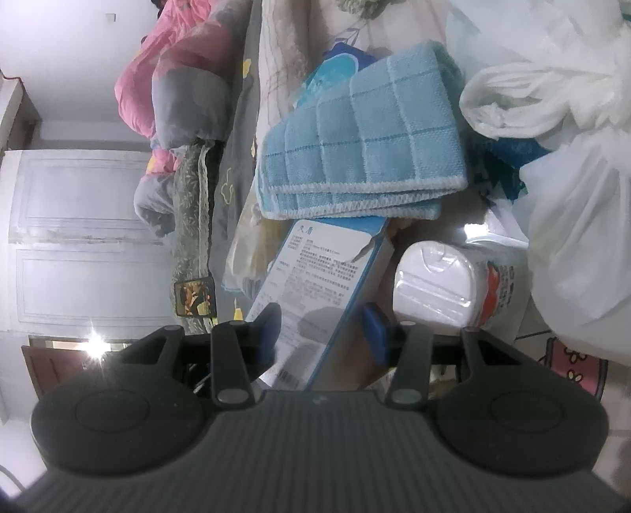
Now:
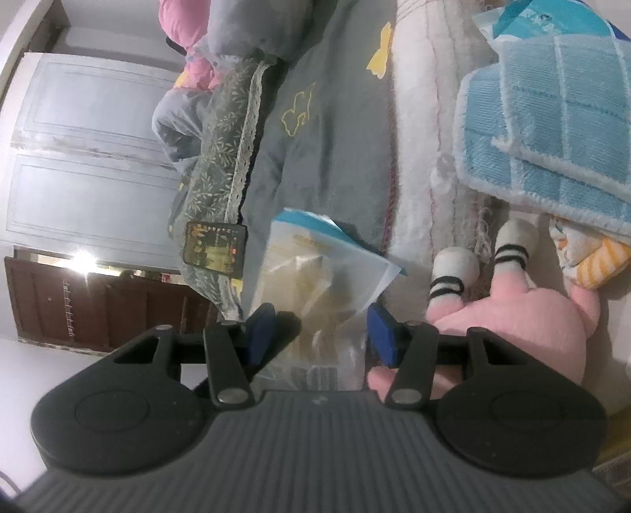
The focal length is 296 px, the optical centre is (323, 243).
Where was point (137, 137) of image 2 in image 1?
[125, 219]
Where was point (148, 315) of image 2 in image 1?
hidden
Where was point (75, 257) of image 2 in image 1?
[88, 339]
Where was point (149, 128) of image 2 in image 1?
[133, 211]
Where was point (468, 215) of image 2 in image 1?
hidden
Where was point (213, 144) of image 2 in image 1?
[181, 220]
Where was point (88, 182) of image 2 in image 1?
[88, 268]
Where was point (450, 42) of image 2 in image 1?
[280, 121]
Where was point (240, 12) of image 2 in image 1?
[175, 114]
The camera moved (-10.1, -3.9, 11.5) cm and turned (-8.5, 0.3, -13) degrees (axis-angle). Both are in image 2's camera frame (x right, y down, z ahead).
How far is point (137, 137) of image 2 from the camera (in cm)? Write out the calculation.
Match in image 1: (125, 219)
Lens distortion: too large to triangulate
Depth by eye ≈ 209.4 cm
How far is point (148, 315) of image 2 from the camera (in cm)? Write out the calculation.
Match in image 1: hidden, so can't triangulate
Depth by eye ≈ 216.0 cm
